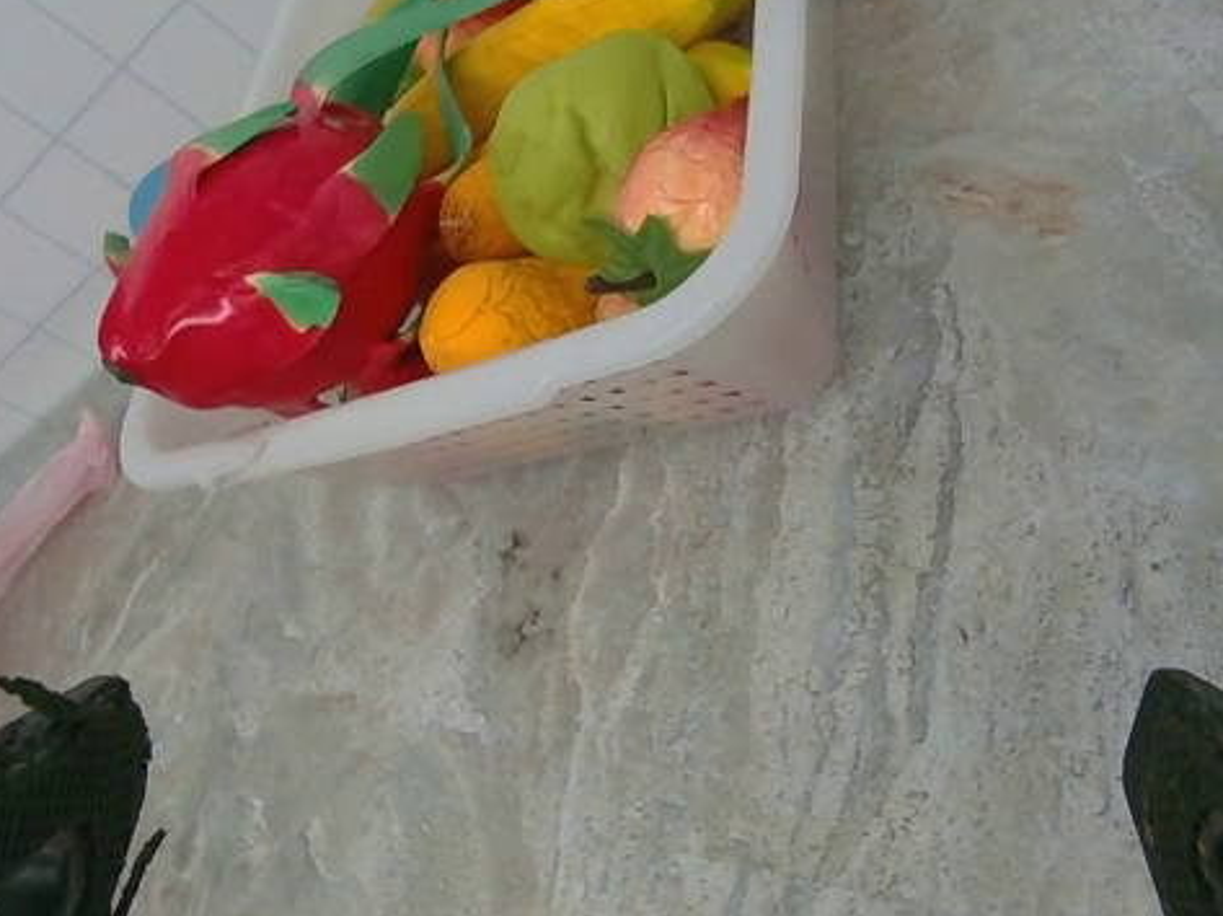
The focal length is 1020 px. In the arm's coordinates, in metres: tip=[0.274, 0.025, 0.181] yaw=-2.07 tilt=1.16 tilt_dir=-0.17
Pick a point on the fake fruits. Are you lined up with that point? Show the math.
Fake fruits: at (580, 128)
Spot straight below the gripper: (1121, 903)
Offset right in the image ~ -0.073 m
Offset up in the image ~ 0.193 m
Image right, in the arm's axes = (cos(yaw), sin(yaw)) = (cos(-2.07), sin(-2.07)) = (-0.479, -0.878)
Image up, in the arm's axes = (-sin(yaw), cos(yaw)) = (0.878, -0.479)
Move = offset right * image right + offset up * image up = -0.073 * (-0.479, -0.878) + 0.193 * (0.878, -0.479) = (0.204, -0.028) m
Target = tip + move = (0.274, 0.025) + (0.204, -0.028) = (0.478, -0.003) m
Distance to move = sqrt(0.204**2 + (-0.028)**2) = 0.206 m
Lined up (within 0.02 m)? 0.206 >= 0.02, so no
